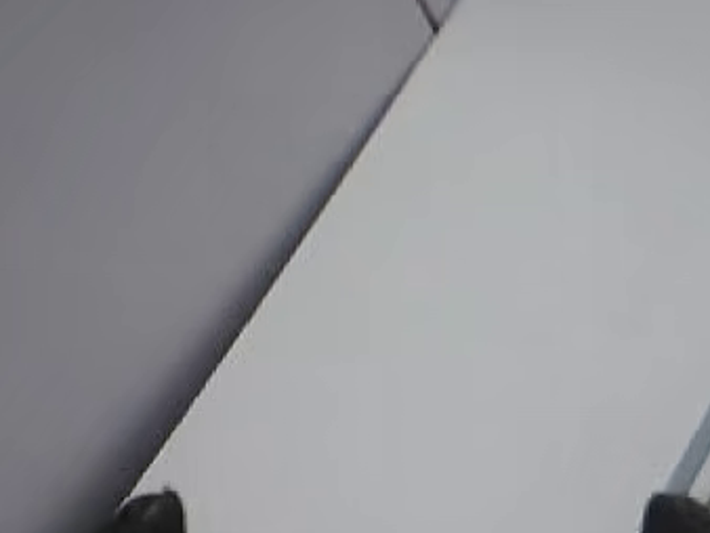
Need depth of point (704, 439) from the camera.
I'd estimate 388 mm.
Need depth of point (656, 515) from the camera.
I'd estimate 110 mm.
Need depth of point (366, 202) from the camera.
I'd estimate 518 mm.
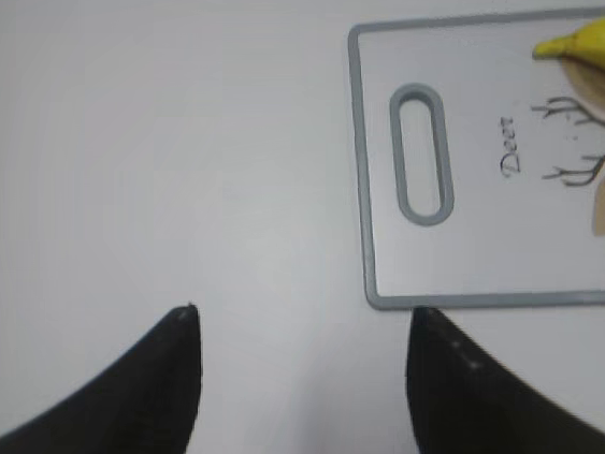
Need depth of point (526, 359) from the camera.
I'd estimate 360 mm.
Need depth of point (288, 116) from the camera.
I'd estimate 416 mm.
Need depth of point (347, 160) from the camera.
I'd estimate 403 mm.
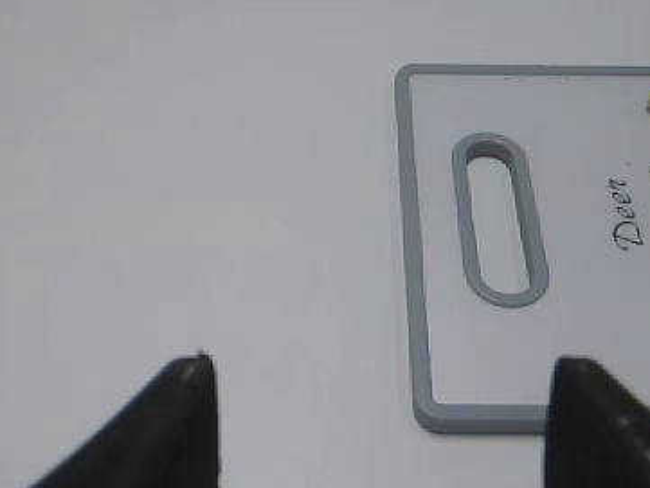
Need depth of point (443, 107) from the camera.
I'd estimate 495 mm.
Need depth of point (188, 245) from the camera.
I'd estimate 441 mm.
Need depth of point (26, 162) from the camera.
I'd estimate 478 mm.
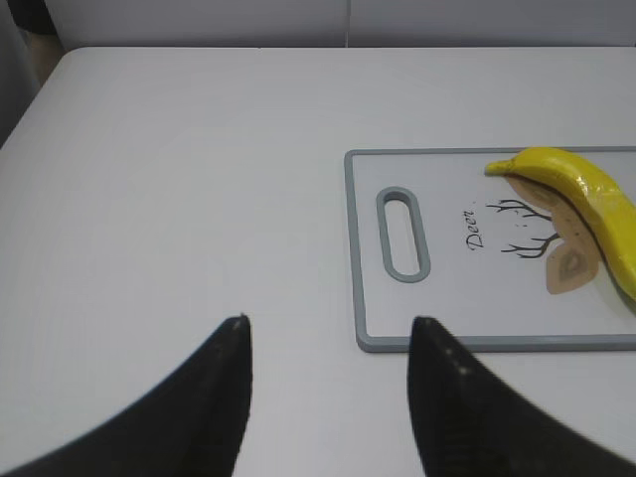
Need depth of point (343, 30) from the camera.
I'd estimate 691 mm.
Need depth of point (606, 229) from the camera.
I'd estimate 412 mm.
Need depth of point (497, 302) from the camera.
I'd estimate 396 mm.
